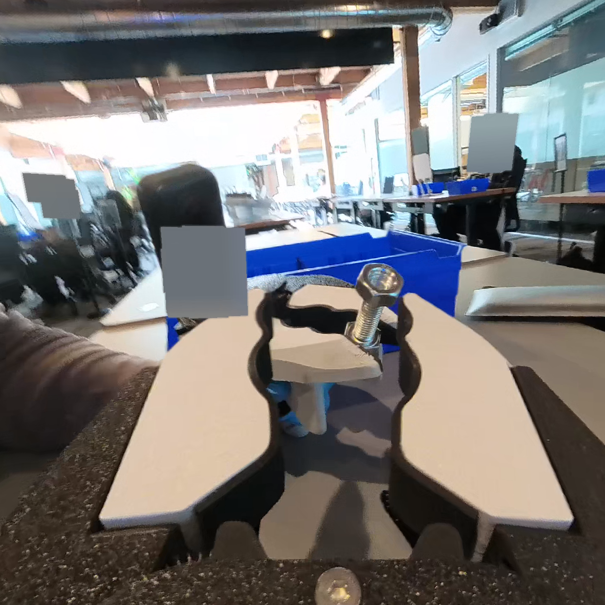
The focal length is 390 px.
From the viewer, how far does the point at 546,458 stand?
64mm

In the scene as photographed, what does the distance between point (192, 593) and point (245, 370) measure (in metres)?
0.048

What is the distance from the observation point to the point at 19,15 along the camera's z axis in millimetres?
4050

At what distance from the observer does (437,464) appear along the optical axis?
6.5 centimetres

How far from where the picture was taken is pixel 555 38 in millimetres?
4349

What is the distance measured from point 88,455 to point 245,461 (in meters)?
0.029

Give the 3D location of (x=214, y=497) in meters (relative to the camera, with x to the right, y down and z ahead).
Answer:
(-0.014, 0.032, 0.063)

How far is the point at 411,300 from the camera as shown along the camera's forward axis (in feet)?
0.378

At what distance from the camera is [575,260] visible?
2.133 metres

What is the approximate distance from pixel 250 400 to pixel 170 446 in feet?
0.057

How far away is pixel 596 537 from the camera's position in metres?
0.052

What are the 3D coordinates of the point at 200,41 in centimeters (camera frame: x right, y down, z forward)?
(-111.9, -293.3, 478.7)

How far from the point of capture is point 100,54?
468.6cm

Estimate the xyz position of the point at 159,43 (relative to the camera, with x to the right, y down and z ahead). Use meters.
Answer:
(-1.550, -2.854, 4.739)

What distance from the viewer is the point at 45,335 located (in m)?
0.350
